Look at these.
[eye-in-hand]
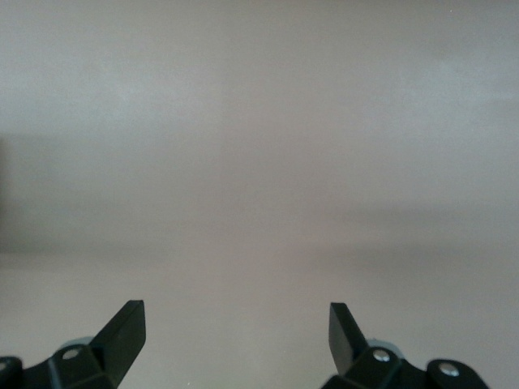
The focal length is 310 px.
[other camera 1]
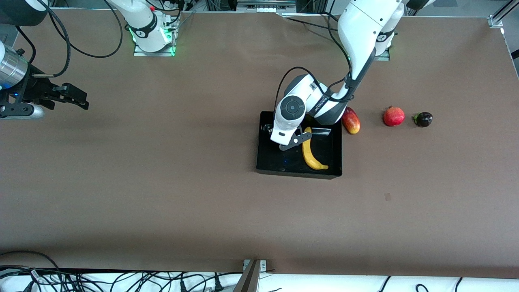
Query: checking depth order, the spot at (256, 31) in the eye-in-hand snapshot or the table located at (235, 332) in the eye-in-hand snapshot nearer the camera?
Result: the spot at (256, 31) in the eye-in-hand snapshot
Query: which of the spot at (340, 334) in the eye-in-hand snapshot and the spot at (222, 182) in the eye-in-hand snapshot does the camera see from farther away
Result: the spot at (222, 182) in the eye-in-hand snapshot
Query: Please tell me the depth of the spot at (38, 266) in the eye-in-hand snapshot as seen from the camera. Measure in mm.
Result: about 575 millimeters
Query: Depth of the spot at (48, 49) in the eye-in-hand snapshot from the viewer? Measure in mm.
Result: about 516 millimeters
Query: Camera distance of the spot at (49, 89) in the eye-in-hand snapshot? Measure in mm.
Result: about 526 millimeters
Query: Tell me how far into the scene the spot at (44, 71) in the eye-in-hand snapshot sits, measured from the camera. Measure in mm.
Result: about 521 millimeters
